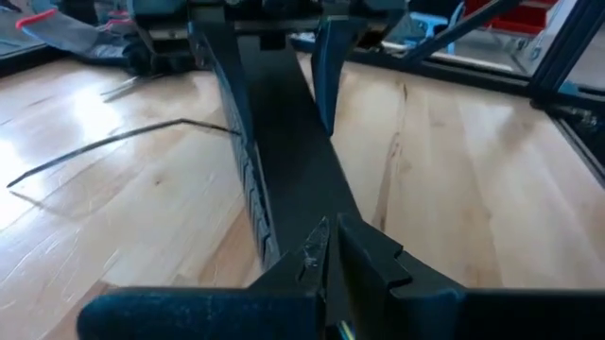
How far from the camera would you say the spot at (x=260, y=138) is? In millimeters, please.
196
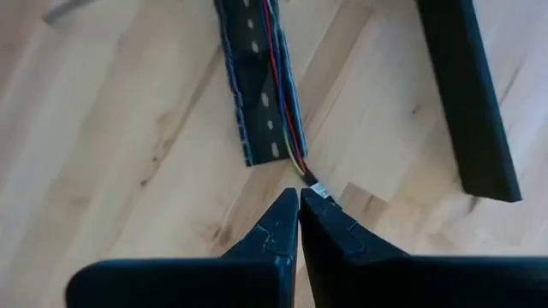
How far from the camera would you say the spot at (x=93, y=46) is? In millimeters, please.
280
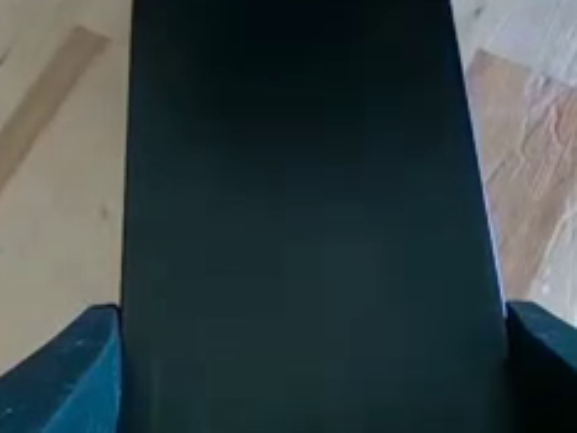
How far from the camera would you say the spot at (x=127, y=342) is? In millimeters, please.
96
